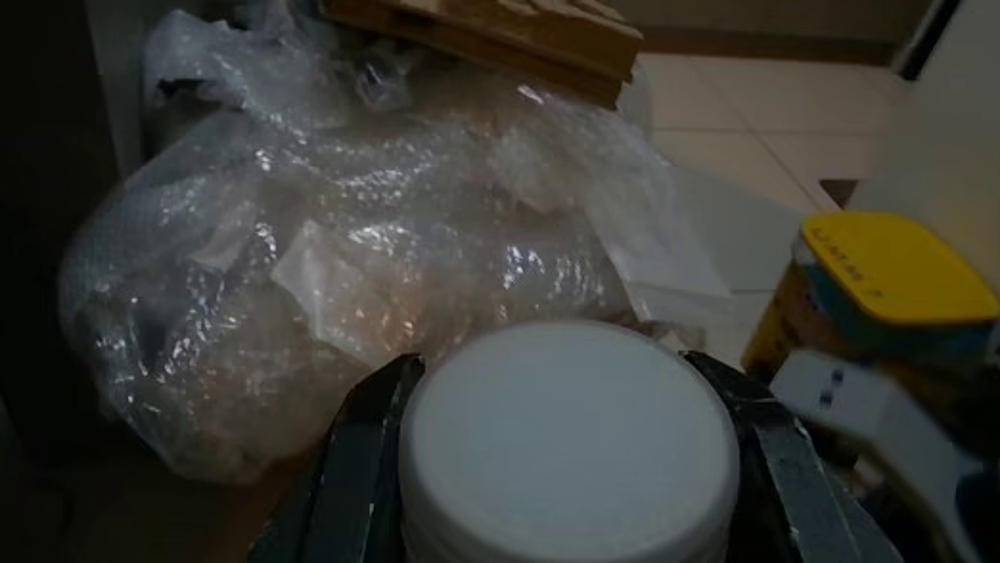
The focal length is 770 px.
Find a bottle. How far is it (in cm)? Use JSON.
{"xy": [571, 456], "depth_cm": 7.5}
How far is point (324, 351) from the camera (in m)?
0.588
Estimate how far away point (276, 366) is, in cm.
57.0
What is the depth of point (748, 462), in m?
0.080
